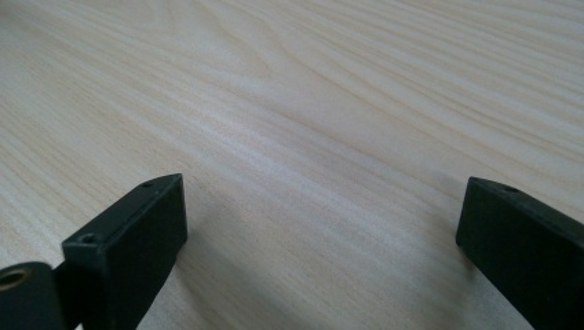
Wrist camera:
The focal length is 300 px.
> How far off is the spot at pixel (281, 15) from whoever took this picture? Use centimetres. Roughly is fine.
15 cm.
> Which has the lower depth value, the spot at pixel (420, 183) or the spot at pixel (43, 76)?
The spot at pixel (420, 183).
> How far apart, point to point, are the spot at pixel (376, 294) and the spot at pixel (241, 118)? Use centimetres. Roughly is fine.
8 cm.
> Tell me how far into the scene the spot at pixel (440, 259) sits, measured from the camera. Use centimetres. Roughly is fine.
10 cm.
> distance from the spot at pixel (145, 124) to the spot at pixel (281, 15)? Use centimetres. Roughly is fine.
9 cm.
